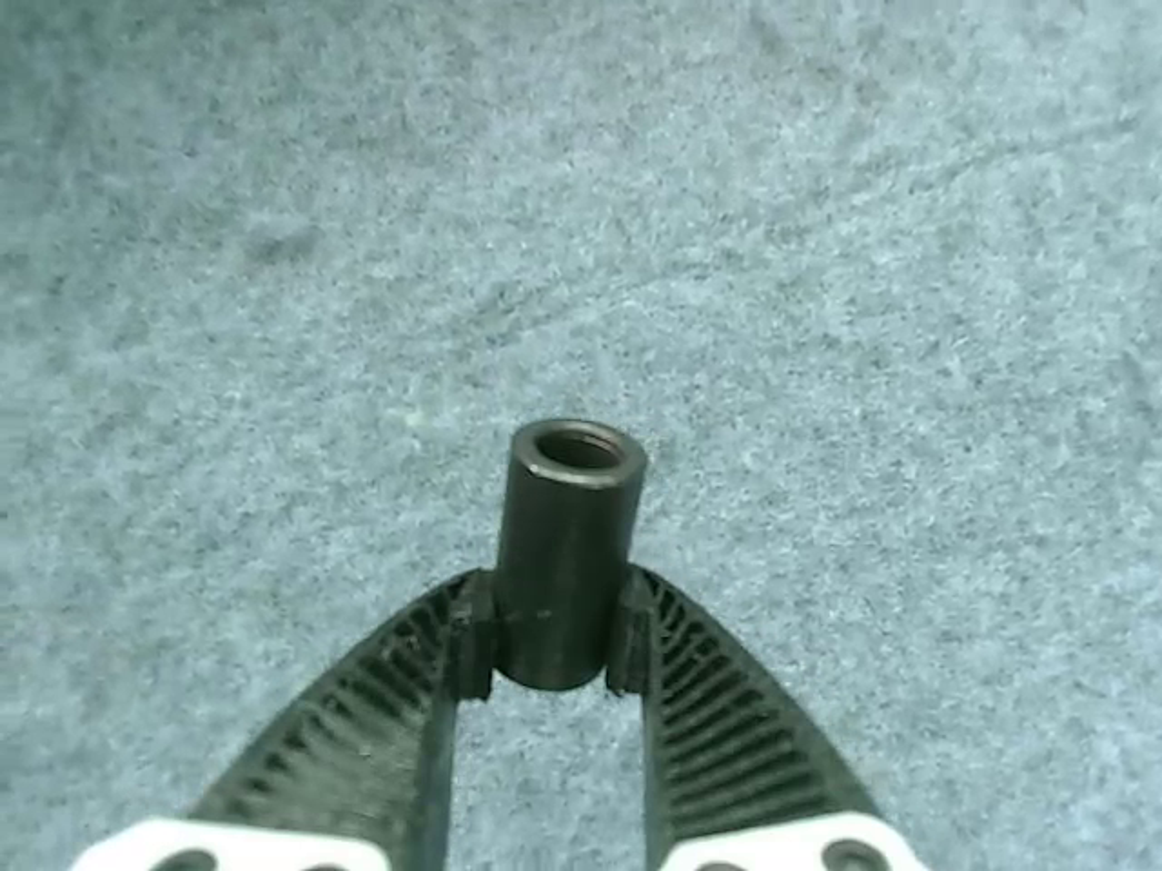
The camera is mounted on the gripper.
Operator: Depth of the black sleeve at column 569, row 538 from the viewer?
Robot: It's about 106 millimeters away.
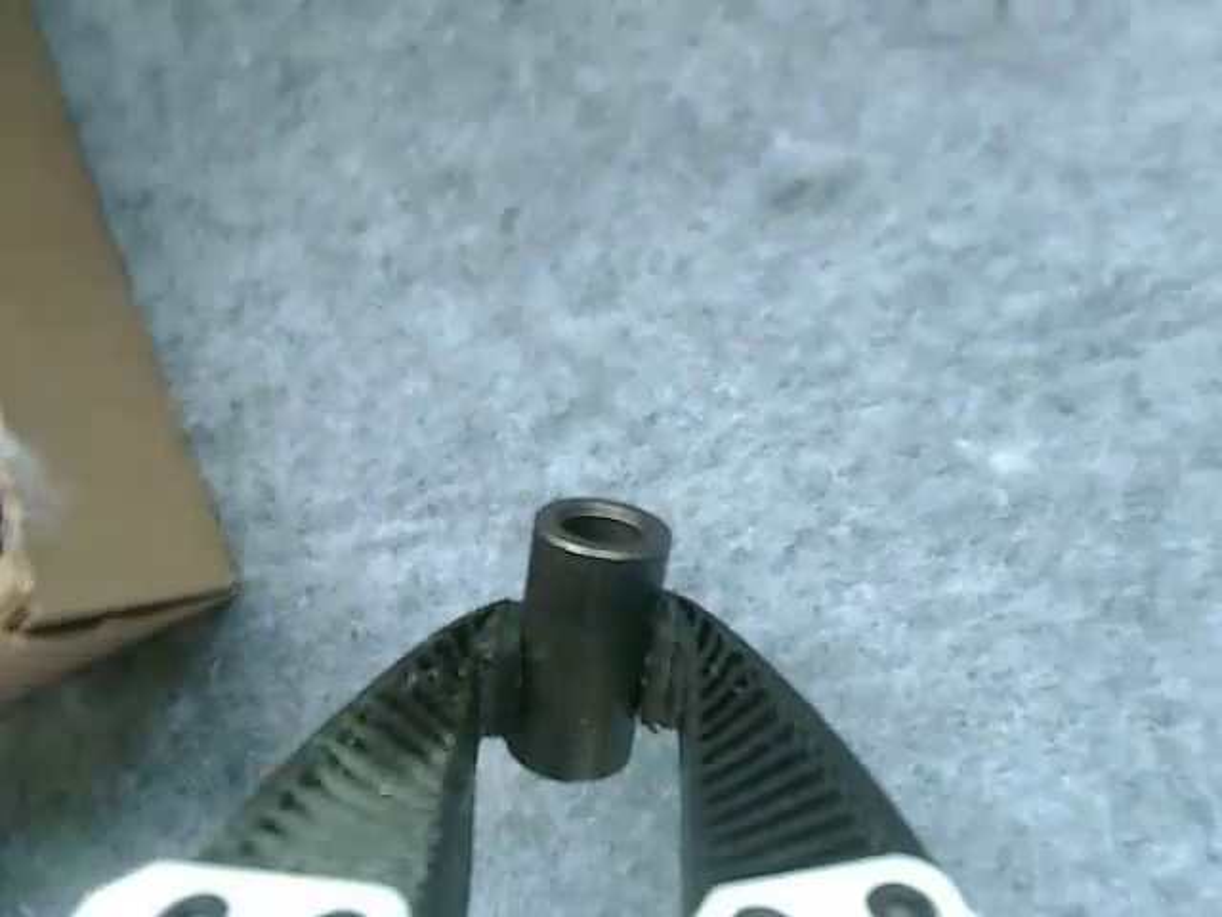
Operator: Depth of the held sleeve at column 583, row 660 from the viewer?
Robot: It's about 110 millimeters away.
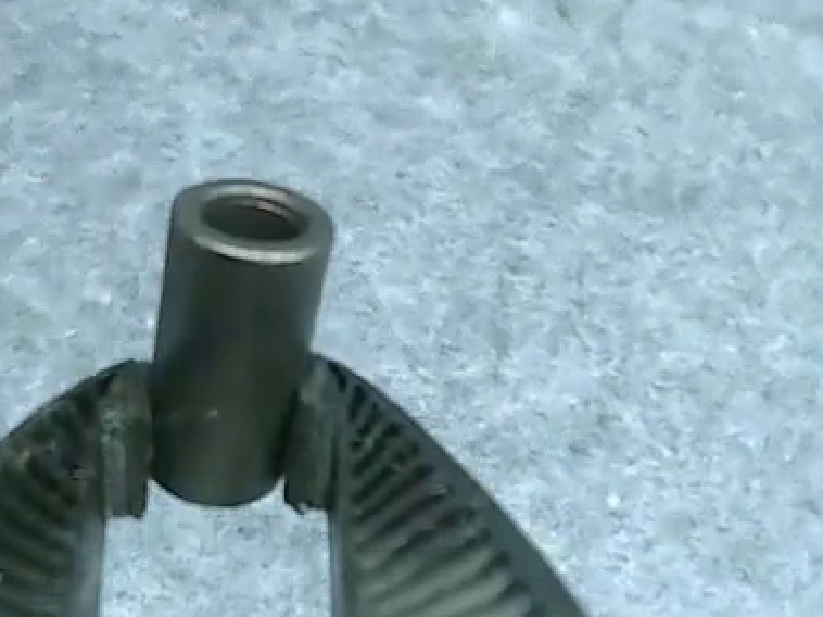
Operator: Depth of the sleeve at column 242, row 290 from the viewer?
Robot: It's about 106 millimeters away.
